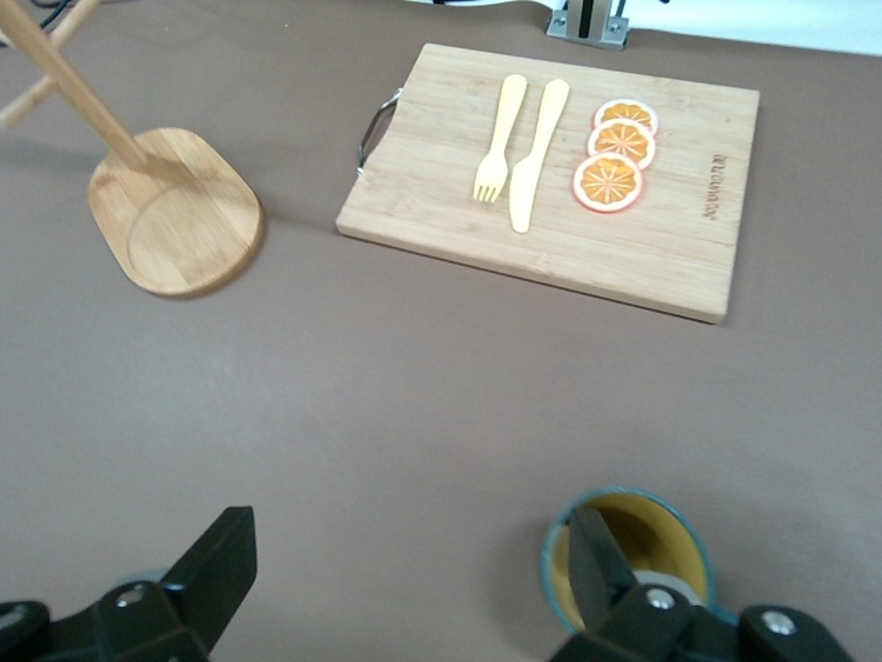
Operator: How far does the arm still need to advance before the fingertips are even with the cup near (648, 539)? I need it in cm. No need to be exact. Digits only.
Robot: 13
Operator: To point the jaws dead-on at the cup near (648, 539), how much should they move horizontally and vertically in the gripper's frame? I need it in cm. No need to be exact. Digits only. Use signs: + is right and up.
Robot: (12, -6)
